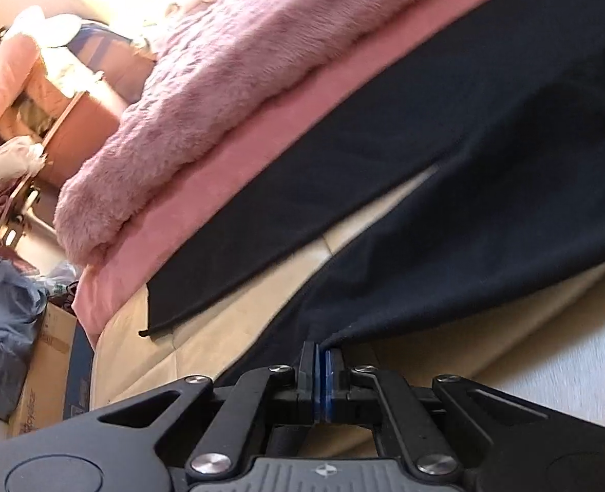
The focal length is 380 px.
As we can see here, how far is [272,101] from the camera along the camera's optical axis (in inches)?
16.95

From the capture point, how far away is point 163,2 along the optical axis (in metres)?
1.932

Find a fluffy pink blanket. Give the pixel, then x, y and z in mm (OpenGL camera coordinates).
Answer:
(231, 72), at (-84, 202, -412)

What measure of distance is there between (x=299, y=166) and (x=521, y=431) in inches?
12.57

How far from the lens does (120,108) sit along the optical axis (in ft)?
5.873

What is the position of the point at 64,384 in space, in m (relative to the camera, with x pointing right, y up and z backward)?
(-0.813, -0.455, -1.053)

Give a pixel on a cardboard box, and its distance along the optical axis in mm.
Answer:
[46,370], 1026 mm

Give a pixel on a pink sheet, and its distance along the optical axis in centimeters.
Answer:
(233,161), 43.5 centimeters

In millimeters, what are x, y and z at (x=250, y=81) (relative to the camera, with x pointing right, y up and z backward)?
(-61, 190, -413)

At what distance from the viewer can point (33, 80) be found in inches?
53.74

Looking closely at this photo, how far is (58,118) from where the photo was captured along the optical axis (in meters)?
1.515

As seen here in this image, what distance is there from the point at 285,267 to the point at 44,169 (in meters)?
1.948

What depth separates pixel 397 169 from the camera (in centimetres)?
26.7

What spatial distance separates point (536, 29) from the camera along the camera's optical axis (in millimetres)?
243

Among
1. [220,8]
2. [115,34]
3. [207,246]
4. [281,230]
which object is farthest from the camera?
[115,34]

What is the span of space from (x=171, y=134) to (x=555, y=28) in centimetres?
42.5

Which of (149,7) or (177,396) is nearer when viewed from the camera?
(177,396)

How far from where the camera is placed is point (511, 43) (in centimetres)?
25.5

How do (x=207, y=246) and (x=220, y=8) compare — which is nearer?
(x=207, y=246)

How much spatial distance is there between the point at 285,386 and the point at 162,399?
3.6 cm
